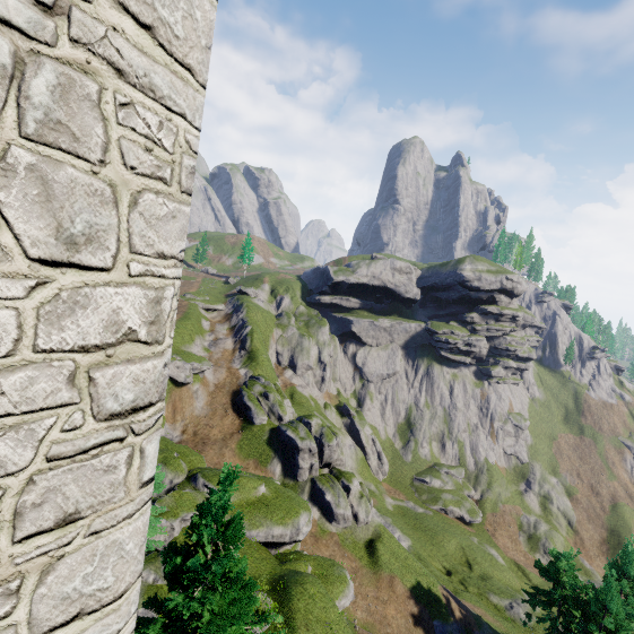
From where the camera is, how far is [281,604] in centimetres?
2076

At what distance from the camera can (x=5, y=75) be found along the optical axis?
222cm

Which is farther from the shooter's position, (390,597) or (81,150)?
(390,597)

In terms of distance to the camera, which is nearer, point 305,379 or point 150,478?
point 150,478

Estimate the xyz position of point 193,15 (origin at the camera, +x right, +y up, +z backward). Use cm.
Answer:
(-107, 264, -308)

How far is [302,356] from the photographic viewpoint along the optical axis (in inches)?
2597

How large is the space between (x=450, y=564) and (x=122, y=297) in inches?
2267

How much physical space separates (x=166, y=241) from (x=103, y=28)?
158cm

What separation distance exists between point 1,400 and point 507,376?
87997 mm

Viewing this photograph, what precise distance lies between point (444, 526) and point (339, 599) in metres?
36.8

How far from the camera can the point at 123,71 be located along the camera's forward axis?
8.97 feet

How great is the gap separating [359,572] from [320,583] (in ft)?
45.5

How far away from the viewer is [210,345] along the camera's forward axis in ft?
187

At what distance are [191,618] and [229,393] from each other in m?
36.8

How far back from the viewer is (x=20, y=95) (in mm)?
2295

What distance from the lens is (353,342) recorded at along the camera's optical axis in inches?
3016

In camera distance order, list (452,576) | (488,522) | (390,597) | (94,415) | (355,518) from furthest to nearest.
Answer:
(488,522)
(452,576)
(355,518)
(390,597)
(94,415)

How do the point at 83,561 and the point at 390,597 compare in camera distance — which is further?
the point at 390,597

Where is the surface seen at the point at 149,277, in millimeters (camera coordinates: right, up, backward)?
(-1472, 356, -3256)

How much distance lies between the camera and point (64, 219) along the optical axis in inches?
104

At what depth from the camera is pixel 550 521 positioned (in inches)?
2483

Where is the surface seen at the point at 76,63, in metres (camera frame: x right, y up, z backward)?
(-1.66, 1.75, -2.49)

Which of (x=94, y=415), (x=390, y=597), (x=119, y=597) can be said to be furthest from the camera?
(x=390, y=597)
